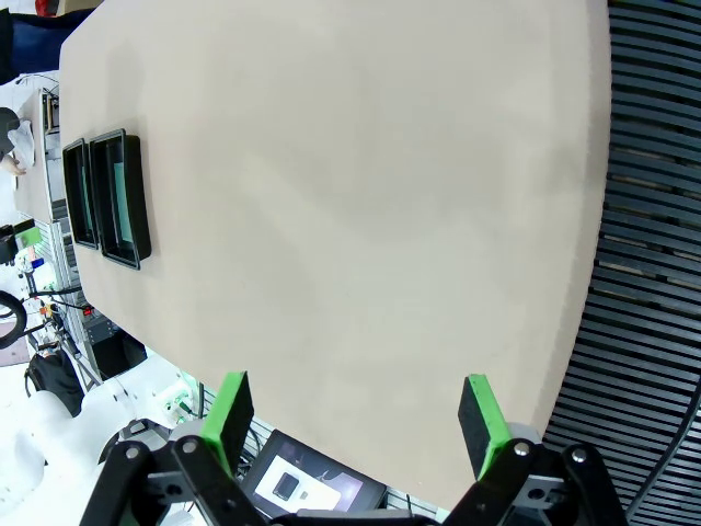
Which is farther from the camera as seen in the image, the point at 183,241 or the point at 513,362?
the point at 183,241

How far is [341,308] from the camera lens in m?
0.326

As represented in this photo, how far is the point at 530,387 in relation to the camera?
0.249 meters

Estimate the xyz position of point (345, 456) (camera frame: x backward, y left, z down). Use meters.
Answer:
(-0.385, 0.005, 0.196)

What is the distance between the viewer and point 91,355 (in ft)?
5.419

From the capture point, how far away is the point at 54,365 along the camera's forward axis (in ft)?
4.832

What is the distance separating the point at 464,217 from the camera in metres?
0.245

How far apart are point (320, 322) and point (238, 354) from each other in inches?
5.86

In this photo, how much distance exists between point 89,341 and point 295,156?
73.44 inches

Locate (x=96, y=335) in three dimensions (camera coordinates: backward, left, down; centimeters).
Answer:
(-167.0, 127.9, 32.2)

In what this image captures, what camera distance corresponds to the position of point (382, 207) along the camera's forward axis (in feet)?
0.908

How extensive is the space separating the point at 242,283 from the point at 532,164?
296 mm

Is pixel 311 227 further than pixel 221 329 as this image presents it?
No

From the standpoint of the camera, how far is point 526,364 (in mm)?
247

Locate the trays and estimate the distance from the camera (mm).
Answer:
[104,204], 520 mm

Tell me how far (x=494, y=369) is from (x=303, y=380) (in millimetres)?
197

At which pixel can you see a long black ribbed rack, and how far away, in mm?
(646, 220), 163 mm

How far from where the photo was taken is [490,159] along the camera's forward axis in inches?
8.81

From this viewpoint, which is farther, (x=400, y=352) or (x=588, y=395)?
(x=400, y=352)
